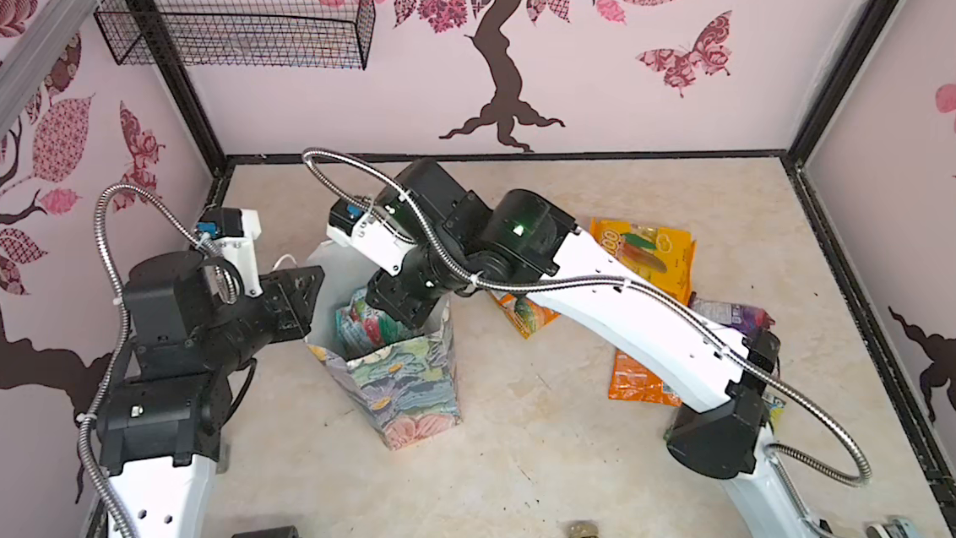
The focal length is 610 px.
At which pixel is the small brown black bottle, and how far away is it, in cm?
(584, 536), 76.6 cm
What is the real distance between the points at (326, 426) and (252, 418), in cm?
11.7
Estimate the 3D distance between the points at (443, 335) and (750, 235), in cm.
67.1
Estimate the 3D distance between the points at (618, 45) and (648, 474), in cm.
71.0
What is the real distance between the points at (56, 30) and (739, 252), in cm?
108.1
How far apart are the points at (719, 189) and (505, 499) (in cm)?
70.6
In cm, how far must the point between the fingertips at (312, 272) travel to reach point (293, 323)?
11.0
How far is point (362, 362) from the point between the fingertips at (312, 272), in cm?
12.0
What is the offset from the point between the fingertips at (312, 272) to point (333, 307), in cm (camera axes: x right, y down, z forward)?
-0.8, 5.9, 12.6
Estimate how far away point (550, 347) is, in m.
0.97
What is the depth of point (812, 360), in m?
0.96
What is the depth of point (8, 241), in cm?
72.5
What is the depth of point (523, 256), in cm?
49.3
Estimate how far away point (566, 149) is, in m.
1.27
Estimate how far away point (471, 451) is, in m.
0.87
